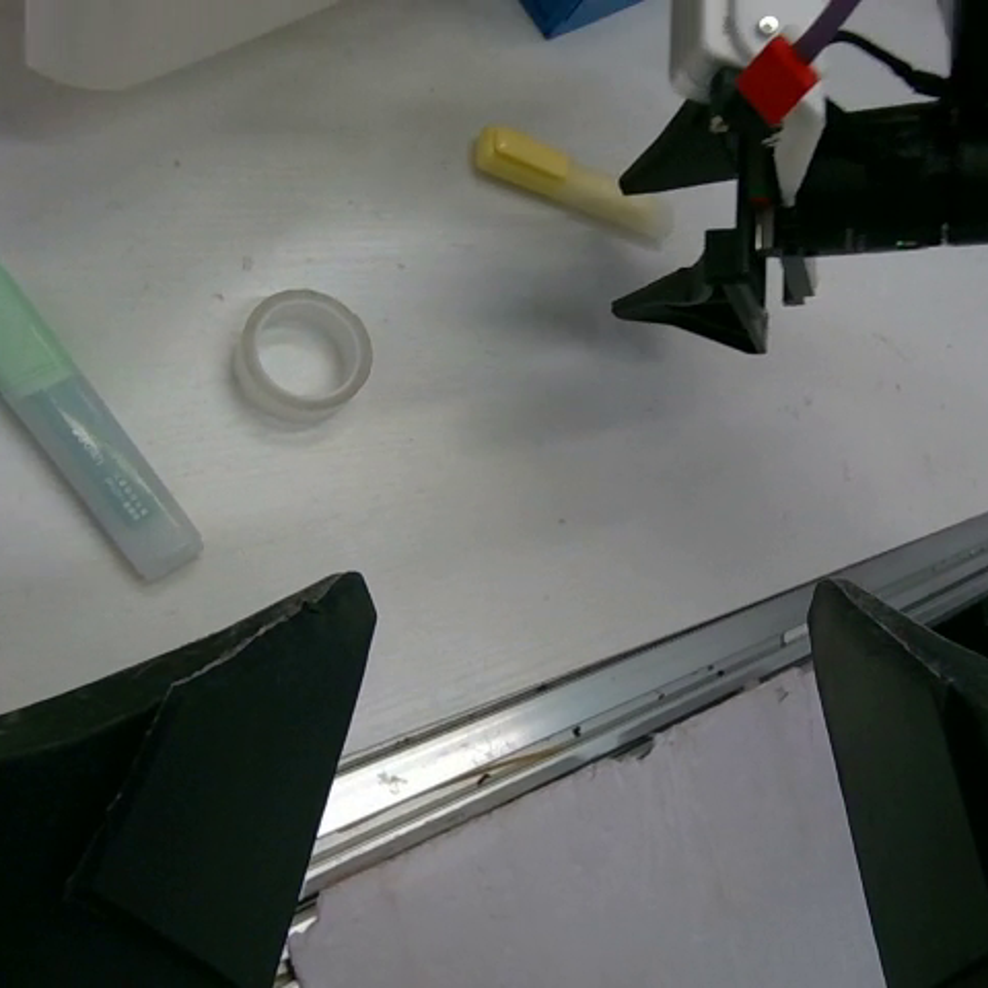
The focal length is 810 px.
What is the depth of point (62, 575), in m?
0.273
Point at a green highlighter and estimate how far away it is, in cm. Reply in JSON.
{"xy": [21, 355], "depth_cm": 26.5}
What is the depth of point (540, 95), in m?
0.434
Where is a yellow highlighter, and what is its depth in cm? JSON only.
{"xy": [511, 155], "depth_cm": 39.5}
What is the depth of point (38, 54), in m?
0.228
